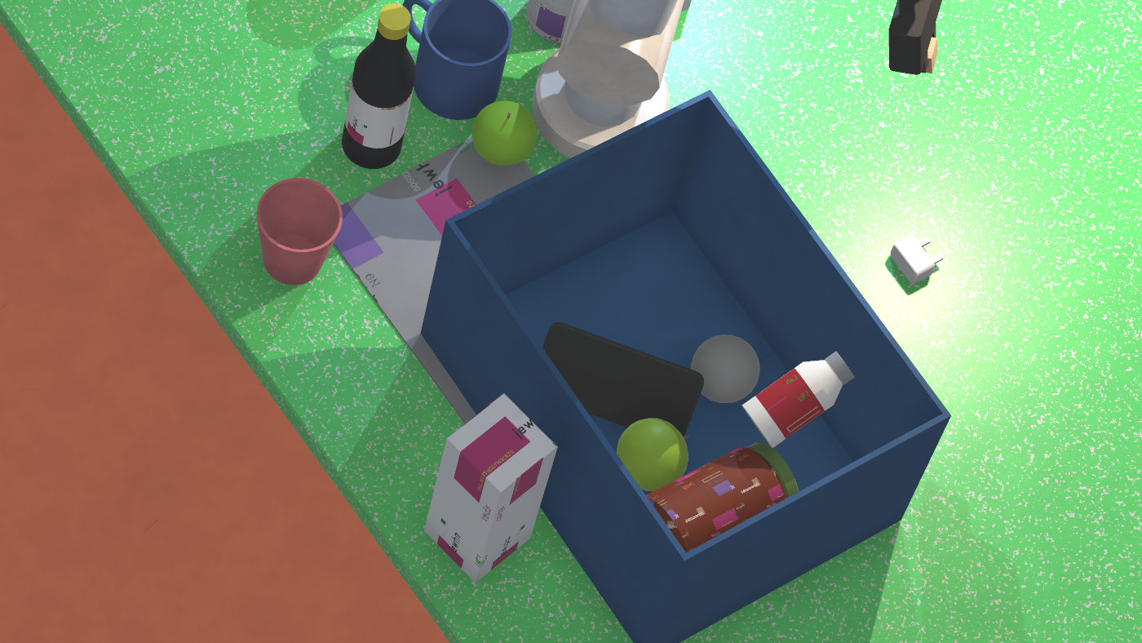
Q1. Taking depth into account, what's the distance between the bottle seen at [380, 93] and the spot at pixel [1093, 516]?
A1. 0.81 m.

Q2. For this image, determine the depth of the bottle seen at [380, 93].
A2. 3.88 m.

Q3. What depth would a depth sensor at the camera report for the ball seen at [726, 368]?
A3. 3.88 m.

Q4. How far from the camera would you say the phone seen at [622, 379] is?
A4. 3.88 m.

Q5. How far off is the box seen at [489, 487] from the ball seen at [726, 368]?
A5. 0.34 m.

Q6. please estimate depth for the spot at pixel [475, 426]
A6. 3.66 m.

